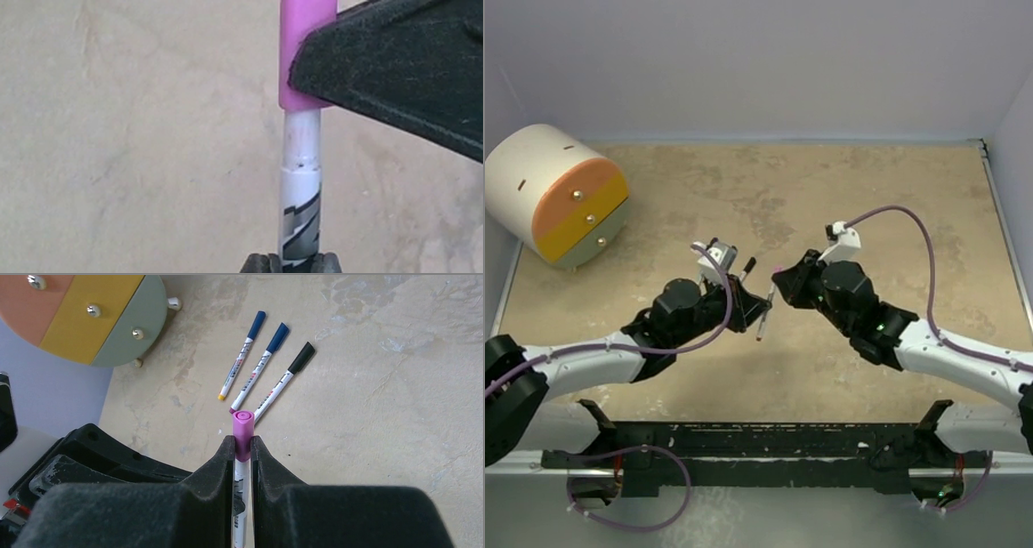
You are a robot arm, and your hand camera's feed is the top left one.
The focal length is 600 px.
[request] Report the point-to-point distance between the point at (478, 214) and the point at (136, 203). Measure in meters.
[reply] They're about 0.212 m apart.
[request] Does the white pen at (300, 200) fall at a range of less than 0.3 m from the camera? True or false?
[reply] true
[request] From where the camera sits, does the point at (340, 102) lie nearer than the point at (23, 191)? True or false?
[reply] true
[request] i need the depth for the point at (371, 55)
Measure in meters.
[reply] About 0.121 m from the camera.
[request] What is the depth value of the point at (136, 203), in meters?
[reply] Roughly 0.266 m.
